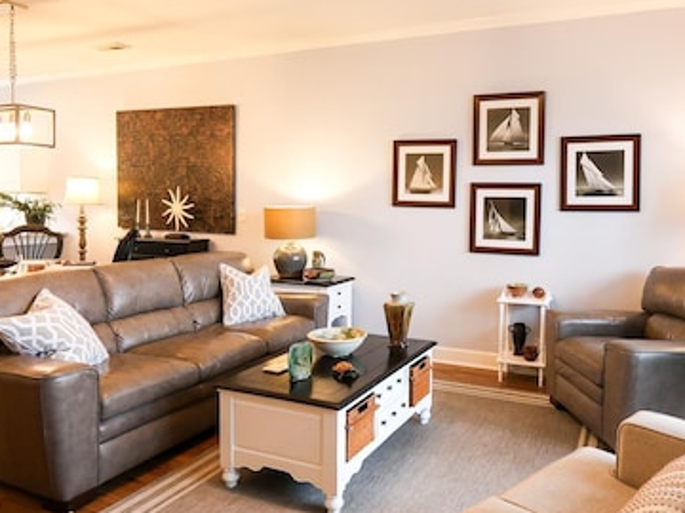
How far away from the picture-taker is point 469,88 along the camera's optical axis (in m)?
4.18

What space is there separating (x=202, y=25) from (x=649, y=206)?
3669mm

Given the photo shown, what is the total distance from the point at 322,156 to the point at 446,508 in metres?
3.21

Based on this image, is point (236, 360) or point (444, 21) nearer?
point (236, 360)

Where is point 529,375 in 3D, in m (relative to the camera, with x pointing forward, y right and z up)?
(4.06, 1.41, -0.88)

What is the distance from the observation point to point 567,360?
3174mm

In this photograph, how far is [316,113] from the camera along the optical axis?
4.84m

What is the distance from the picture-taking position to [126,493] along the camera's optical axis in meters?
2.63

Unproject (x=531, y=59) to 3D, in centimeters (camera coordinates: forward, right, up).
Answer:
(394, 142, 147)

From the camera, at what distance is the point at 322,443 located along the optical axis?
238 cm

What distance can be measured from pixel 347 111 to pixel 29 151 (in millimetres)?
3771

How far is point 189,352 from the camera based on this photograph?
10.4 ft

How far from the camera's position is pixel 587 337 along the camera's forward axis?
3.33m

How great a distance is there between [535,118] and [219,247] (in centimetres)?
318

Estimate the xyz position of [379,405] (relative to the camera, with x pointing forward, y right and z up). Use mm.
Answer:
(2684, 189, -709)

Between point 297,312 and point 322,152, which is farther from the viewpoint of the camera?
point 322,152

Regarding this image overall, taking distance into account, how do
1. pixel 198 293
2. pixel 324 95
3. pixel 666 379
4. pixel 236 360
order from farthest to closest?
pixel 324 95
pixel 198 293
pixel 236 360
pixel 666 379

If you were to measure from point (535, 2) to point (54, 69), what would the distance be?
4.96 m

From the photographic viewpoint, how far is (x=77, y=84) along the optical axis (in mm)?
6216

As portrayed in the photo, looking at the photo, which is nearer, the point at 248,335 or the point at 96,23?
the point at 248,335

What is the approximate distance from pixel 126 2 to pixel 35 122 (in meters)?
1.09

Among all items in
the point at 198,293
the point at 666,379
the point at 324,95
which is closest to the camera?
the point at 666,379

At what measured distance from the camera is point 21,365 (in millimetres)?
2498
